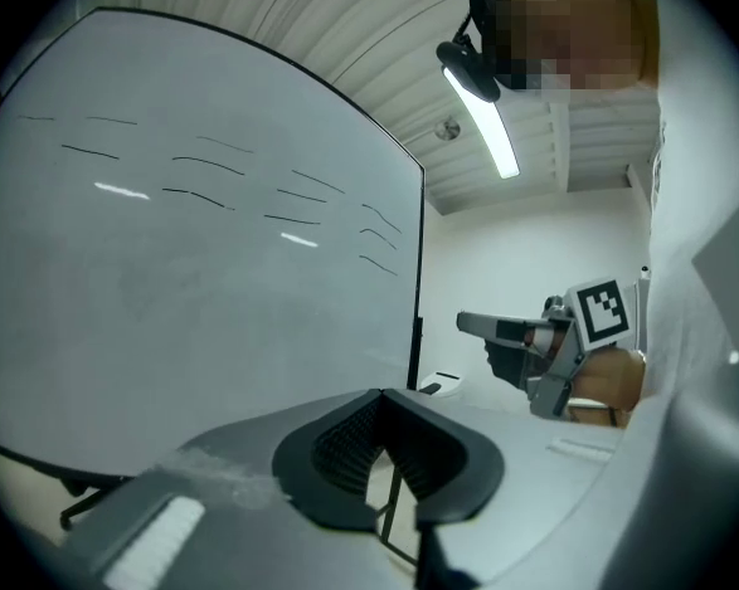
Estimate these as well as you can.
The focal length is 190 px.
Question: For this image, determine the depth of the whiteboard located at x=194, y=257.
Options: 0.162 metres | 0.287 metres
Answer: 0.162 metres

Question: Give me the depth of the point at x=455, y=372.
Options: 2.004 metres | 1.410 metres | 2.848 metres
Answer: 2.004 metres

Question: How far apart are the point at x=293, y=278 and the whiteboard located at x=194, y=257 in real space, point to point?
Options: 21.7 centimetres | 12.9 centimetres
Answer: 12.9 centimetres

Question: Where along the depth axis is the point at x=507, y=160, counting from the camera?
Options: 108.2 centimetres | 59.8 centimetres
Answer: 108.2 centimetres

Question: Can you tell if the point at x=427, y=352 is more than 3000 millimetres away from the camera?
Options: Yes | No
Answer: No

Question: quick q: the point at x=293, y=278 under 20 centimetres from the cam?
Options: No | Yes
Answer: No

